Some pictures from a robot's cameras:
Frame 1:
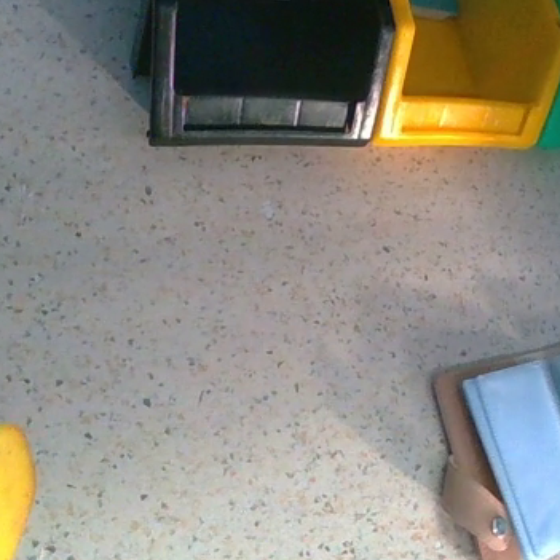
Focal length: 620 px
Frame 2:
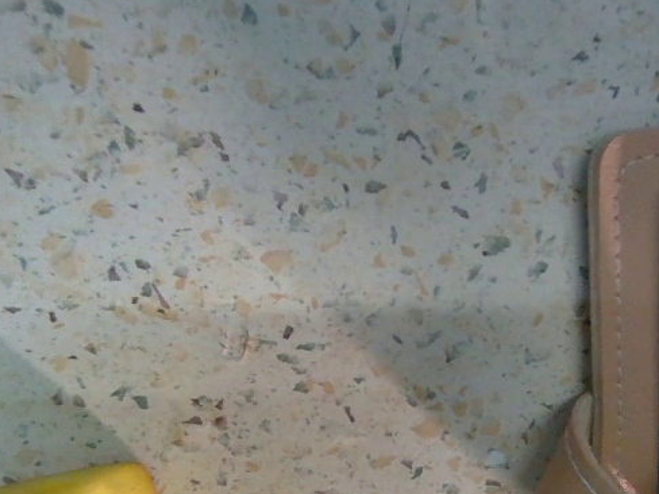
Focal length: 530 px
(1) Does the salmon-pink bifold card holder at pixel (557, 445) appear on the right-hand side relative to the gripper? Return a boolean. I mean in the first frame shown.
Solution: True
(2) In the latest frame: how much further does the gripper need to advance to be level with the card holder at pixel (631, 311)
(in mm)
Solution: 7 mm
